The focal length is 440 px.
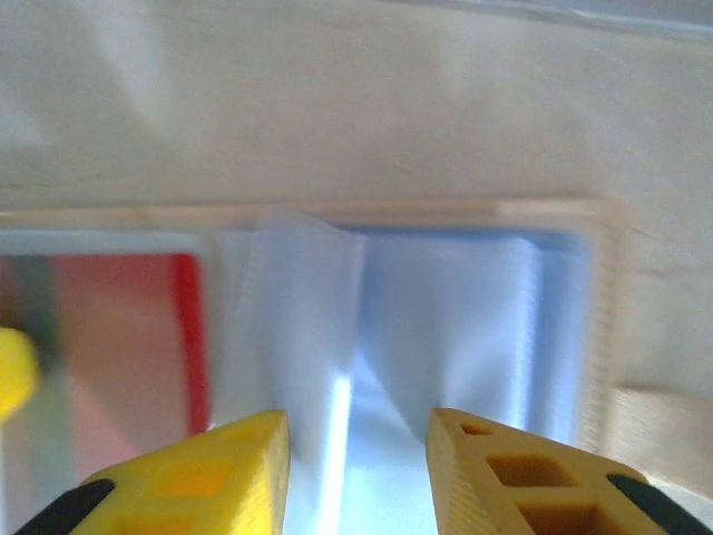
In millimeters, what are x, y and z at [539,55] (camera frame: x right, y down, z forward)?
(37, -42, 84)

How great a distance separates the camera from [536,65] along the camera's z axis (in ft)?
0.278

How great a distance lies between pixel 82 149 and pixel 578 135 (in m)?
0.107

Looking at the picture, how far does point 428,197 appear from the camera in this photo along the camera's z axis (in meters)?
0.092

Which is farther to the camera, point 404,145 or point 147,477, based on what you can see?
point 404,145

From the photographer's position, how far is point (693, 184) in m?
0.086

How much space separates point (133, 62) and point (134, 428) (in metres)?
0.086

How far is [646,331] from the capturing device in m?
0.092

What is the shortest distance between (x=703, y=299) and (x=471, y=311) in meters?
0.050

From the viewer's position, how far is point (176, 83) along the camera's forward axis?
9.3 cm

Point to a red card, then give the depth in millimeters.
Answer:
[134,334], 104 millimeters

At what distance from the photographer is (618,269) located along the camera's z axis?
3.56 inches

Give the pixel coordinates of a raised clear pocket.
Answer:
(301, 301)

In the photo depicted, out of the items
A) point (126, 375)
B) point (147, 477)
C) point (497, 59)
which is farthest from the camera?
point (126, 375)

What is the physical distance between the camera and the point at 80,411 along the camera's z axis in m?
0.110

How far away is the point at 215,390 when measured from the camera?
10.3cm

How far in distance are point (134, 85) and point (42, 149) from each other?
0.027 metres

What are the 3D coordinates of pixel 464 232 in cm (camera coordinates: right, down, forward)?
(2.4, -0.8, 9.2)

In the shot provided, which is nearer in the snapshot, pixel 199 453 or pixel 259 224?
pixel 199 453
